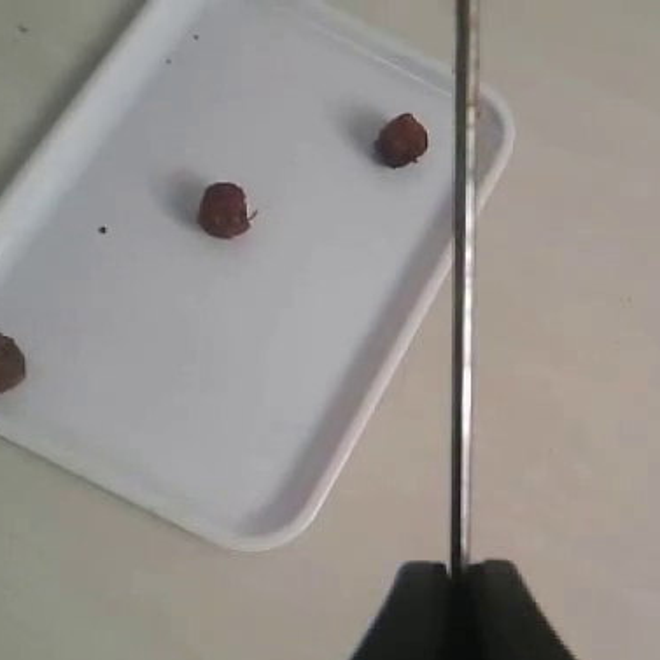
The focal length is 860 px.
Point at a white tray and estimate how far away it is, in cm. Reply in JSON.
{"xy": [209, 375], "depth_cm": 39.4}
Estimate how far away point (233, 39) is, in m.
0.442
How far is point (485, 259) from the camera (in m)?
0.426
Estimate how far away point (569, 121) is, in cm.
45.4
